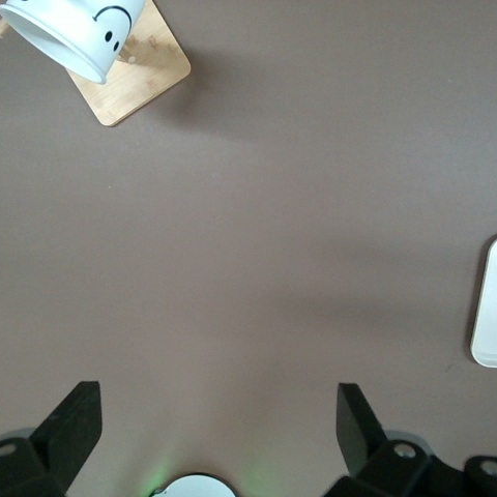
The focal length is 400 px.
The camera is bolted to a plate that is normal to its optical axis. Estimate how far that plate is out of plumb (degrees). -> 80°
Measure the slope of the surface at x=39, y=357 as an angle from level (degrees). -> 0°
